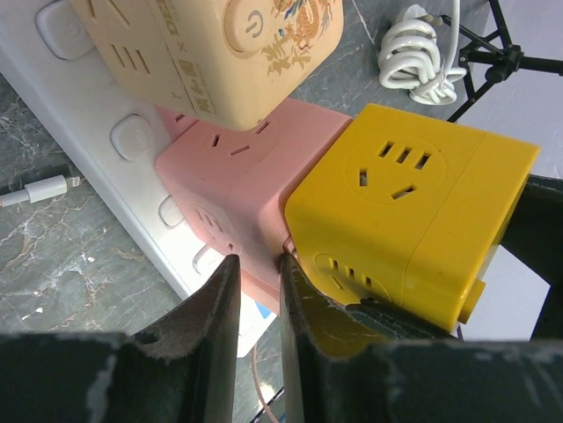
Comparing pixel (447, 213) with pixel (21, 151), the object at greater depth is pixel (21, 151).
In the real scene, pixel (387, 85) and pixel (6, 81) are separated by 29 centimetres, point to point.
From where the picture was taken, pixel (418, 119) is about 14 centimetres away.
